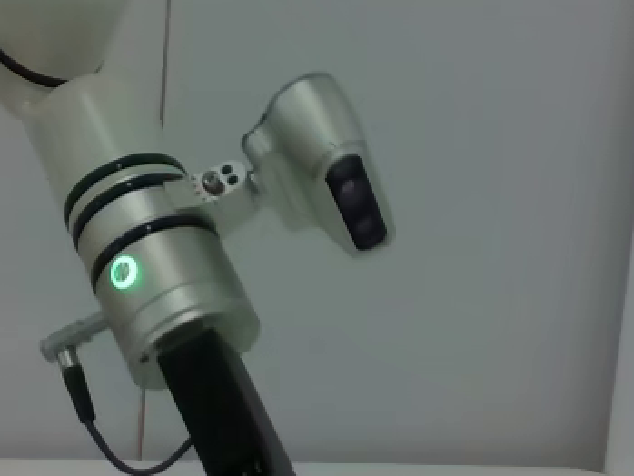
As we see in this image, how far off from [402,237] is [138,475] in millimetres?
260

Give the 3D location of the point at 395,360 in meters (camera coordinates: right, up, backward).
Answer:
(0.060, -0.094, -0.843)

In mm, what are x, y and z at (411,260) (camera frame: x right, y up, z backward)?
(71, -17, -830)

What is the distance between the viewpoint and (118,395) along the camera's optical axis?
0.792m

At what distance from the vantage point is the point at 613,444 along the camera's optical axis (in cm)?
88.8

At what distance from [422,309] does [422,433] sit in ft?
0.328

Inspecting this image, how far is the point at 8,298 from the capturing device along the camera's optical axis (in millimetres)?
758

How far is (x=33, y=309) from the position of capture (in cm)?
76.4

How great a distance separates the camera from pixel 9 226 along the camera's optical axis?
2.456 feet

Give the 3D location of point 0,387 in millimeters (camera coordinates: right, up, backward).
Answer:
(-224, -106, -770)

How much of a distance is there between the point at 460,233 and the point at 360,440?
177 mm

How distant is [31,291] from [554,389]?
416 mm

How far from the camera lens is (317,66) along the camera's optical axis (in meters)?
0.784

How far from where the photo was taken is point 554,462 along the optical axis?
897 millimetres

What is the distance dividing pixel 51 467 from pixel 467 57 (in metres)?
0.421

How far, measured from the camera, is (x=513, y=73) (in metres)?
0.820

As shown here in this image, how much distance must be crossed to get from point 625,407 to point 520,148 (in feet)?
0.728

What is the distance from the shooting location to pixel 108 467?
787 millimetres
